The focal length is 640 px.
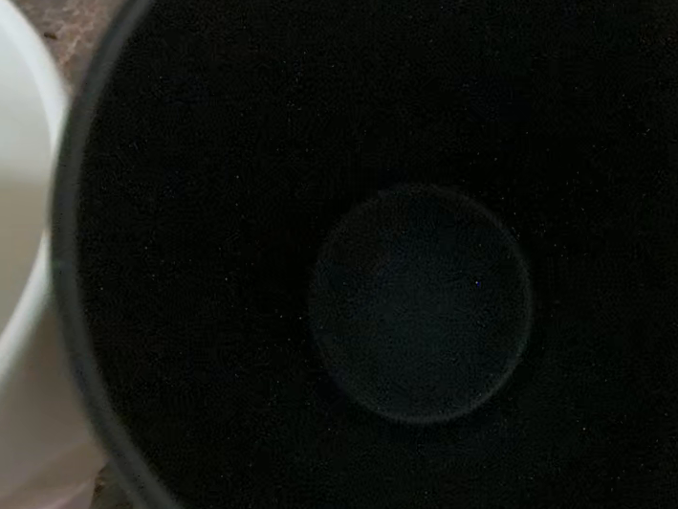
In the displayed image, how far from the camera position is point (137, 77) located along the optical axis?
8.4 cm

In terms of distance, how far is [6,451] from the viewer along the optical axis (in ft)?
0.297

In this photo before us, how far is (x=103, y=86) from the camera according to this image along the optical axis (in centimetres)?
7.9

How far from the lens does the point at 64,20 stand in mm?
216

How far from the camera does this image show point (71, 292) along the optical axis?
0.074 meters

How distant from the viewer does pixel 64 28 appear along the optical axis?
215 millimetres
